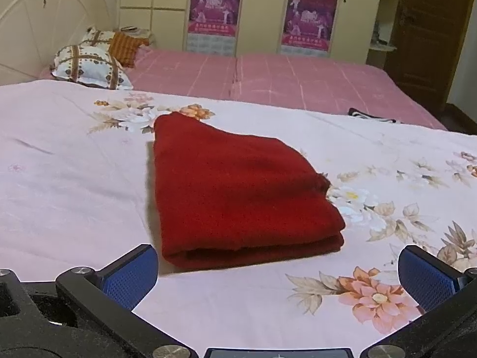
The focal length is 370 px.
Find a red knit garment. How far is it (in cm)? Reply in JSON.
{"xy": [236, 201], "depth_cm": 42.2}
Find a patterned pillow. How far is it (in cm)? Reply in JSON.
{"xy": [87, 65], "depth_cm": 141.5}
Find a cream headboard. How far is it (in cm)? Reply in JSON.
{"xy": [35, 3], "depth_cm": 129.9}
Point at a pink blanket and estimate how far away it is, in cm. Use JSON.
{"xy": [324, 85], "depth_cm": 181.8}
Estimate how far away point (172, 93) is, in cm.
162.6
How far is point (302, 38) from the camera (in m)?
2.814
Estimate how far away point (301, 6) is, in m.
2.682
